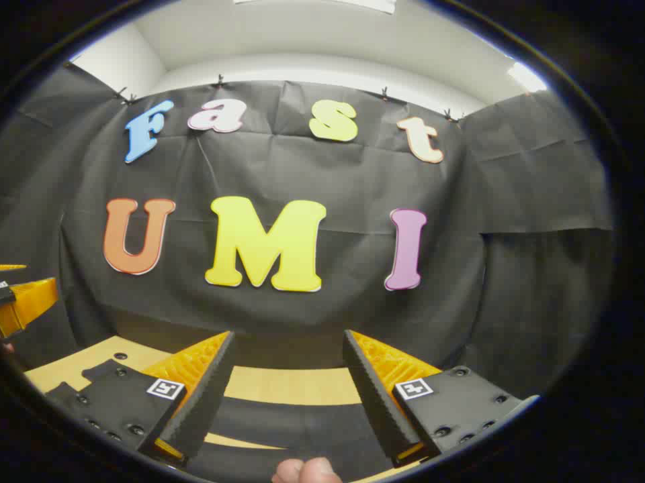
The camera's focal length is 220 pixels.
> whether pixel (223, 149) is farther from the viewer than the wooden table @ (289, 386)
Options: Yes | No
Yes
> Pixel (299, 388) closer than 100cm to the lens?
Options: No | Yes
Yes
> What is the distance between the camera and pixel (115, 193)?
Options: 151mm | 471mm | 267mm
471mm
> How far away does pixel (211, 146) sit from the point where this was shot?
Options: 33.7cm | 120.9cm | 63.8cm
63.8cm
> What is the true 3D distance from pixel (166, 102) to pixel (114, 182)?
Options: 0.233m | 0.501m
0.501m
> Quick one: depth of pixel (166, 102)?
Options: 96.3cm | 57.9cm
57.9cm
